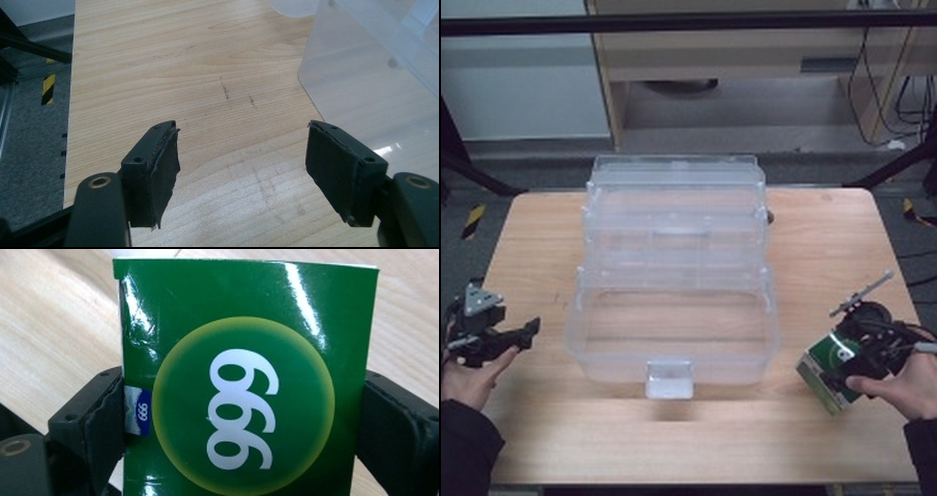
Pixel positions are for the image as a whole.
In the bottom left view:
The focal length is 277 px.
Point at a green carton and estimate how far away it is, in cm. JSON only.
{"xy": [246, 338], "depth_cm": 7.8}
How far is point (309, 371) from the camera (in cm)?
7.9
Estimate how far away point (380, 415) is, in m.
0.07
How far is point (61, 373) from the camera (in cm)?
21.7
